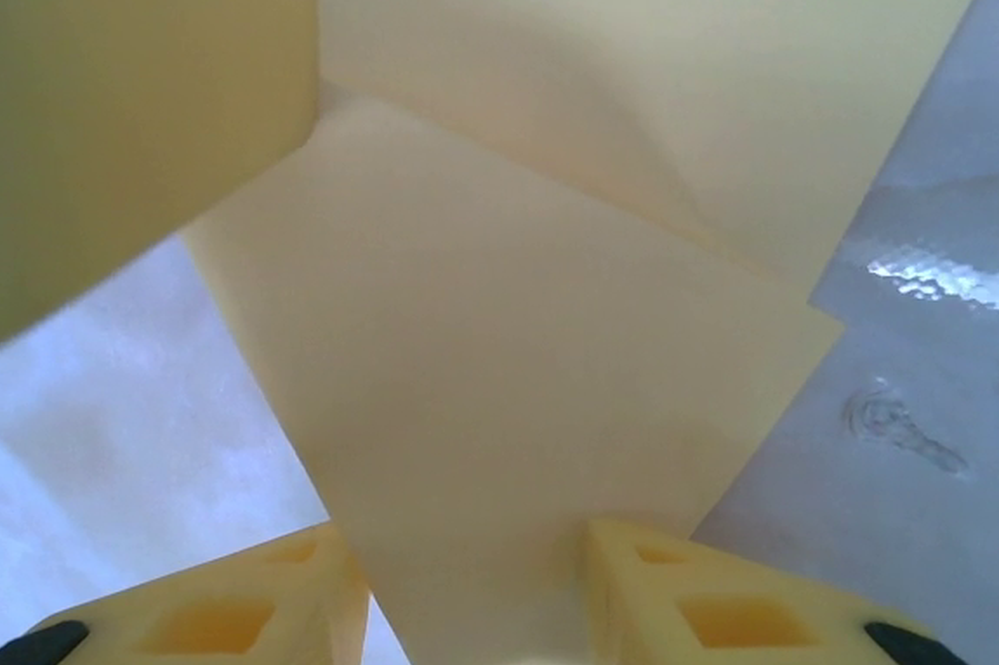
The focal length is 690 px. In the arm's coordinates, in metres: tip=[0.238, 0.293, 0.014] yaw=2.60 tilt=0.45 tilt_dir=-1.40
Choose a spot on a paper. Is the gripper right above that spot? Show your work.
Paper: at (490, 391)
Going straight down, the gripper lands at: (489, 533)
Gap right in the image ≈ 0.001 m
Gap up in the image ≈ 0.022 m
Image right, in the arm's axes = (cos(yaw), sin(yaw)) = (cos(2.60), sin(2.60)) = (-0.857, 0.516)
Image up, in the arm's axes = (-sin(yaw), cos(yaw)) = (-0.516, -0.857)
Move = gap right · image right + gap up · image up = 0.001 · (-0.857, 0.516) + 0.022 · (-0.516, -0.857) = (-0.012, -0.018) m
New position = tip + move = (0.238, 0.293) + (-0.012, -0.018) = (0.226, 0.275) m
Distance to move = √((-0.012)² + (-0.018)²) = 0.022 m
Lined up (within 0.02 m)? 0.022 ≥ 0.02, so no
